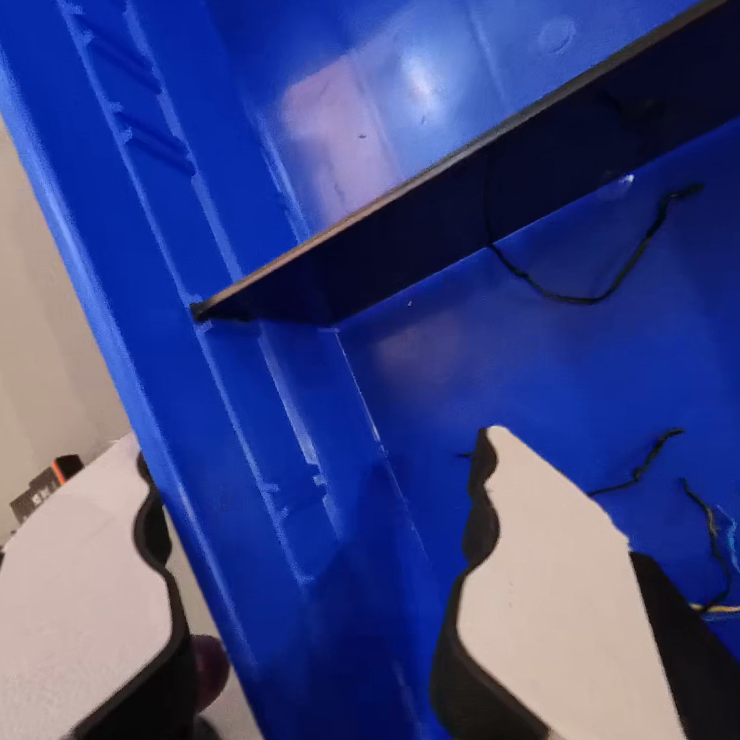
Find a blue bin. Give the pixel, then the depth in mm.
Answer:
(710,386), 159 mm

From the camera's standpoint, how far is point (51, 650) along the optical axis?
6.1 cm

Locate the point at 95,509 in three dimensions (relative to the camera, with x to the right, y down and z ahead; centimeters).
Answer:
(-5.0, 2.5, 8.8)

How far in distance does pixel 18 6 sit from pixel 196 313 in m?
0.065

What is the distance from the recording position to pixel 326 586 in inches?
4.82

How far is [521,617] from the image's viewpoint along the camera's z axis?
7.2 cm

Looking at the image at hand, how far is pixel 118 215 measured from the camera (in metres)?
0.114

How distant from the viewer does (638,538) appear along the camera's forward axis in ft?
0.533

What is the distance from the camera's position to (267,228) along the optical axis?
0.173 metres

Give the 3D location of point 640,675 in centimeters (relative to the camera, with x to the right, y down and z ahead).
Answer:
(3.4, 3.9, 6.5)

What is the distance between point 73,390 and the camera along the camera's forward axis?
0.238m

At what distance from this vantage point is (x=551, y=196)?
0.505 feet

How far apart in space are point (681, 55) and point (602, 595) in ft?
0.312
